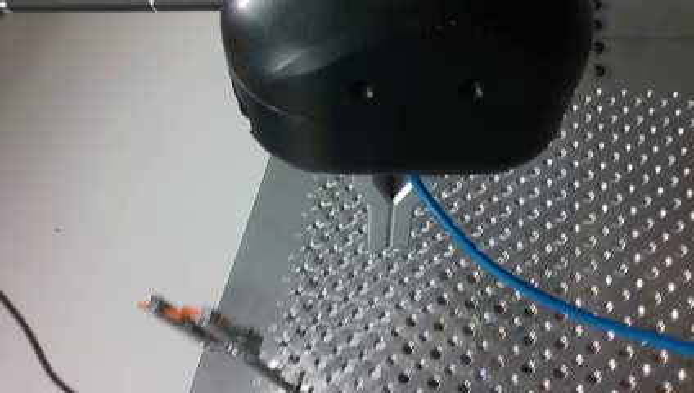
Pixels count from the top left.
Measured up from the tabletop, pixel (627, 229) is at 0 centimeters.
